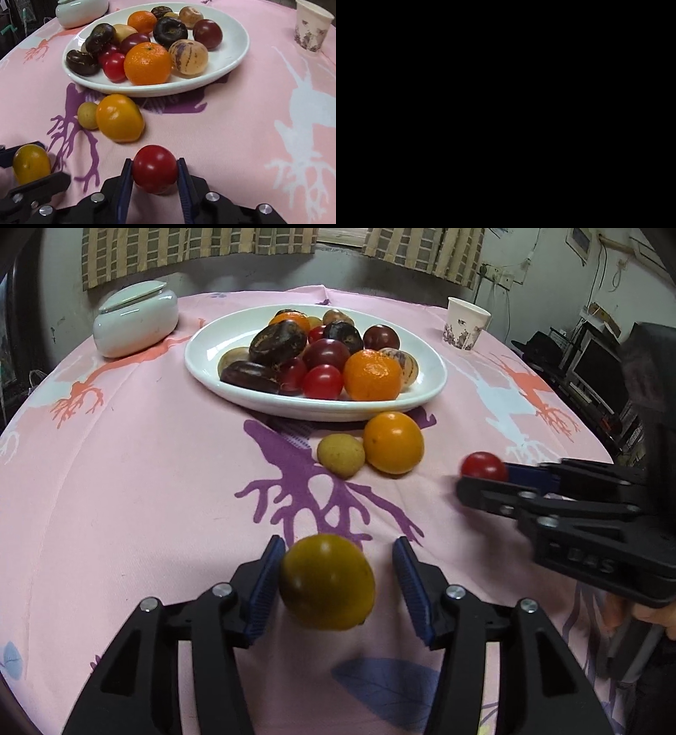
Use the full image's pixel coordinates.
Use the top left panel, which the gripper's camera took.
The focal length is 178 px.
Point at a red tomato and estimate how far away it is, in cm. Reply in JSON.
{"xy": [154, 169], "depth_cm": 10.3}
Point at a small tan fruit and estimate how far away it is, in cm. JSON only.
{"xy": [88, 115], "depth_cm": 15.1}
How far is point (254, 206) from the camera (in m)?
0.10
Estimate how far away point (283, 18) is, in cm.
27.4
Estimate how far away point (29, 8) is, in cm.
95.9
